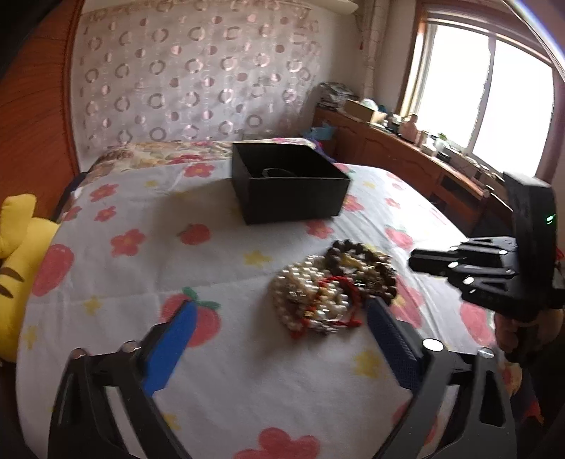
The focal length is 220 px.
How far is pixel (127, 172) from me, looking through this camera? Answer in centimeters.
30.3 cm.
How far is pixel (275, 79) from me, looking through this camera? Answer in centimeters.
163.3 cm.
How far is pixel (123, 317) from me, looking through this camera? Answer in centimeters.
13.1 cm.
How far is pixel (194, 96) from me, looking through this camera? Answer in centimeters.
148.4 cm.
